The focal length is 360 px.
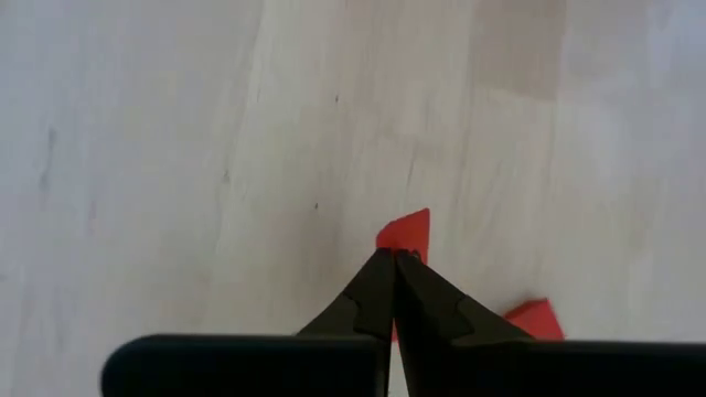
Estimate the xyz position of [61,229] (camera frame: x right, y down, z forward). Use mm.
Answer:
(-111, 10, 133)

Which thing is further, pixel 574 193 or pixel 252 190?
pixel 574 193

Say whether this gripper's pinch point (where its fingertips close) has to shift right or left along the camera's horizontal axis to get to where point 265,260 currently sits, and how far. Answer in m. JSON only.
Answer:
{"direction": "left", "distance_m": 0.047}

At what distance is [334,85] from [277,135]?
0.033 m

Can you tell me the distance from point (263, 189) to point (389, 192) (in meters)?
0.053

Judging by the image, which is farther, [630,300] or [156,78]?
[630,300]

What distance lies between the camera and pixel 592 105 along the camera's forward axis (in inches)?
6.90

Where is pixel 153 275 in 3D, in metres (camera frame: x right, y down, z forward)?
(-0.078, 0.028, 0.137)

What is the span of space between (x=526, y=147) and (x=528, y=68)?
3.9cm

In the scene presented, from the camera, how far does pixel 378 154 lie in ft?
0.510

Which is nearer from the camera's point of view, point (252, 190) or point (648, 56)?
point (252, 190)

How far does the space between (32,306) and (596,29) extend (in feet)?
0.905

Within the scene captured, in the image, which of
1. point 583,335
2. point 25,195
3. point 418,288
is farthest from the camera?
point 583,335

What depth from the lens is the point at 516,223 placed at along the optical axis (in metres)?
0.164

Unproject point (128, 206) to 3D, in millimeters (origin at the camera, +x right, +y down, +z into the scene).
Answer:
(-88, 2, 137)

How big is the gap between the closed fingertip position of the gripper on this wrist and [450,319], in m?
0.046

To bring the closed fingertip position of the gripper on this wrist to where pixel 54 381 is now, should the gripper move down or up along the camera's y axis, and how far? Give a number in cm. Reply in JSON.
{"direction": "down", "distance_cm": 4.6}

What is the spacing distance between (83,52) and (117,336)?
11.1cm

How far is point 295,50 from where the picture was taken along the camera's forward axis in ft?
0.502

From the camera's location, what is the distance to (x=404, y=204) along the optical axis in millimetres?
156

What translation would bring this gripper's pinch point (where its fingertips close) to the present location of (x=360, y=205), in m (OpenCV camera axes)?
(-0.008, -0.018, 0.043)

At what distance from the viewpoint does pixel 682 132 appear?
18.3 cm

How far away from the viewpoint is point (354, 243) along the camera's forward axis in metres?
0.151

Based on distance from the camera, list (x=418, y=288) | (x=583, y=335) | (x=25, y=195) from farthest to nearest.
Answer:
(x=583, y=335) > (x=25, y=195) > (x=418, y=288)

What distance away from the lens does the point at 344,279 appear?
149 millimetres

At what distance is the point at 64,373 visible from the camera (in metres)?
0.130

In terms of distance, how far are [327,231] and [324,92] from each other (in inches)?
2.35
